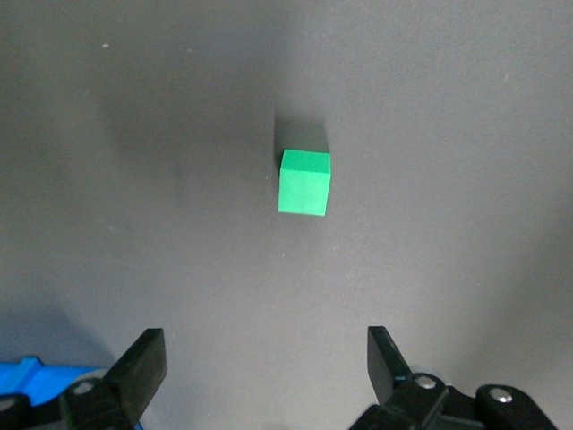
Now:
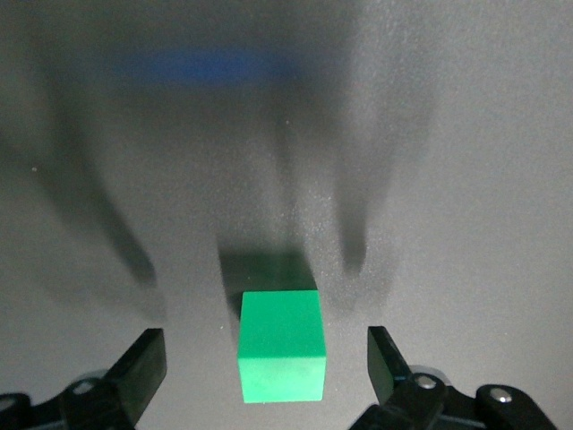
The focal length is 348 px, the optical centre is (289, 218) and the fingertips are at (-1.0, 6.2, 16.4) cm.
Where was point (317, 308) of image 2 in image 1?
[328, 162]
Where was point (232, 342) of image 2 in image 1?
[273, 188]
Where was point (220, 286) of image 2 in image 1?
[271, 143]
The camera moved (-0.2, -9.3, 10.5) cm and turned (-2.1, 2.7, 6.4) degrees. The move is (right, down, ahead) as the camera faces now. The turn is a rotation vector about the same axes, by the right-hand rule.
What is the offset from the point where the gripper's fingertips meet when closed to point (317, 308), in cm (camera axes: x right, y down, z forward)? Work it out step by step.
Match in image 1: (328, 162)
Lens distortion: small
Corrected for the turn = (328, 162) rotated by (2.1, -2.7, -6.4) degrees = (305, 146)
Disparity in y = 146 − 308 = -162 px
Pixels from centre = 146 − 218 = -72 px
Depth = (focal length × move down − pixels from centre × move ahead) ÷ disparity = (348 × (-9.3) − (-72) × 10.5) ÷ (-162) = (-3236.4 − (-756)) ÷ (-162) = -2480.4 ÷ (-162) = 15.3 cm
Right of the camera = (x − centre x) × depth ÷ focal length = (317 − 289) × 15.3 ÷ 348 = 1.2 cm
Down from the camera = (y − centre y) × depth ÷ focal length = (308 − 218) × 15.3 ÷ 348 = 4.0 cm
Offset = (right, down, depth) − fingertips = (1.2, 4.0, 15.3) − (-1.0, 6.2, 16.4) = (2.2, -2.2, -1.1) cm
Between the fingers? no
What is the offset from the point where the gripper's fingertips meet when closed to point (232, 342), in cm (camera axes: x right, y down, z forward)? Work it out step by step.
Match in image 1: (273, 188)
Lens distortion: small
Corrected for the turn = (273, 188) rotated by (2.1, -2.7, -6.4) degrees = (252, 178)
Disparity in y = 178 − 342 = -164 px
Pixels from centre = 178 − 218 = -40 px
Depth = (focal length × move down − pixels from centre × move ahead) ÷ disparity = (348 × (-9.3) − (-40) × 10.5) ÷ (-164) = (-3236.4 − (-420)) ÷ (-164) = -2816.4 ÷ (-164) = 17.2 cm
Right of the camera = (x − centre x) × depth ÷ focal length = (232 − 289) × 17.2 ÷ 348 = -2.8 cm
Down from the camera = (y − centre y) × depth ÷ focal length = (342 − 218) × 17.2 ÷ 348 = 6.1 cm
Offset = (right, down, depth) − fingertips = (-2.8, 6.1, 17.2) − (-1.0, 6.2, 16.4) = (-1.8, -0.1, 0.8) cm
Between the fingers? maybe
